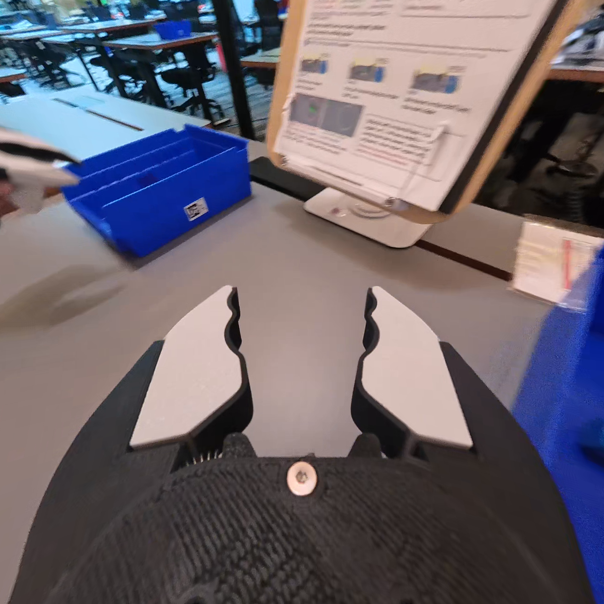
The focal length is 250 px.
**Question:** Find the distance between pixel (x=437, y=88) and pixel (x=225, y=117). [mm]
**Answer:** around 3962mm

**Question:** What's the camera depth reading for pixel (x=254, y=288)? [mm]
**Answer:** around 378mm

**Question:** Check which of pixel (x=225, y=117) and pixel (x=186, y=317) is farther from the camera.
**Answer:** pixel (x=225, y=117)

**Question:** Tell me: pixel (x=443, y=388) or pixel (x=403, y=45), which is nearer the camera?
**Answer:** pixel (x=443, y=388)

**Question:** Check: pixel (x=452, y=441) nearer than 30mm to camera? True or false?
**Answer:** false

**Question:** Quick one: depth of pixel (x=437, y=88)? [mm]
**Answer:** around 273mm

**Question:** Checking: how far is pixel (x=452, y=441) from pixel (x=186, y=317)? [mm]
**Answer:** around 95mm

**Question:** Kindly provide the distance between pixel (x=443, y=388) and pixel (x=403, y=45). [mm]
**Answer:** around 383mm

